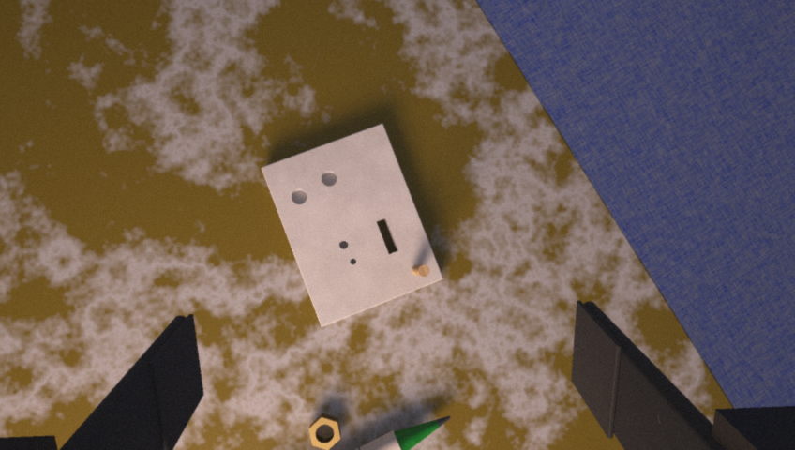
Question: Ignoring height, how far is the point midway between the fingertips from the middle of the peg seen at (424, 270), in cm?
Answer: 3.6

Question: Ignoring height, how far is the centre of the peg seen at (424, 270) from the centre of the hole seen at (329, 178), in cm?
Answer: 8.7

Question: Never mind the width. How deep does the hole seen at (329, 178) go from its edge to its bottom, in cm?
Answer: 0.5

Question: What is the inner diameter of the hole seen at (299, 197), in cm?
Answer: 1.0

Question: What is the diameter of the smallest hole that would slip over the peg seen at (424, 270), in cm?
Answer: 0.7

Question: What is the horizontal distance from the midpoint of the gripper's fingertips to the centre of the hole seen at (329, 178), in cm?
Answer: 8.3

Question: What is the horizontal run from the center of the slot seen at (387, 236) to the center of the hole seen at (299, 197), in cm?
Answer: 6.6

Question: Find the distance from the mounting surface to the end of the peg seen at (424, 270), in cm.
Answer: 4.0

